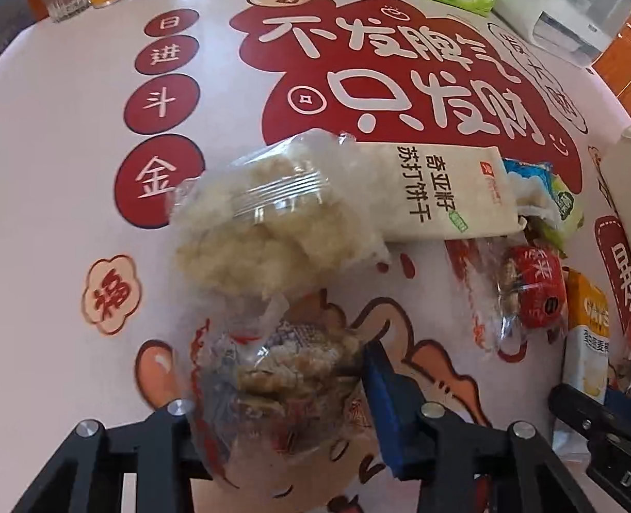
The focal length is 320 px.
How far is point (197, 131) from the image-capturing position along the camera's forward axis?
174 mm

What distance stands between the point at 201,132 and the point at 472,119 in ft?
0.666

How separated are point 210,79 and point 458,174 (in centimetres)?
17.6

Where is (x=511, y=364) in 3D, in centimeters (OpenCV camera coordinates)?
(11.2, 6.0, 14.8)

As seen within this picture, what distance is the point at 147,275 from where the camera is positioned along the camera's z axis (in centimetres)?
13.9

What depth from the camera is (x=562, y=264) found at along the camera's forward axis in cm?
18.0

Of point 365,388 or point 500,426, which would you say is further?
point 500,426

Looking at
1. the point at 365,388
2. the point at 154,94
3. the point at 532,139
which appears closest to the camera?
the point at 365,388

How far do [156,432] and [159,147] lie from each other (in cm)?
16.1

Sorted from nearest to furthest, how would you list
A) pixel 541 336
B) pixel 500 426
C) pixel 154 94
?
pixel 500 426
pixel 541 336
pixel 154 94

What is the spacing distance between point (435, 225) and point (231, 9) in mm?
289

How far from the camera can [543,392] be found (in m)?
0.144

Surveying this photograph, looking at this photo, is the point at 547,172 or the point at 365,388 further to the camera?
the point at 547,172

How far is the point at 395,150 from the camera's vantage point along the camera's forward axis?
0.520ft

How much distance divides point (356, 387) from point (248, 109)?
0.172 m

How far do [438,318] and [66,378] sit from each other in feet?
0.634

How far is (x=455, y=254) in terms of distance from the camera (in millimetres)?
167

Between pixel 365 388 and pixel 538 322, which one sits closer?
pixel 365 388

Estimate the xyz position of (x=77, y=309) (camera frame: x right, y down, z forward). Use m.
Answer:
(-0.121, 0.026, 0.127)

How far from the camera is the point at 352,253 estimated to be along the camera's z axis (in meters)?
0.117

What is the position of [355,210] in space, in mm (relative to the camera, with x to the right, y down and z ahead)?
(15, -17, 119)

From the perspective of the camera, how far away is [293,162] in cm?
12.0

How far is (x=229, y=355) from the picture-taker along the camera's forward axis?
10.6 cm
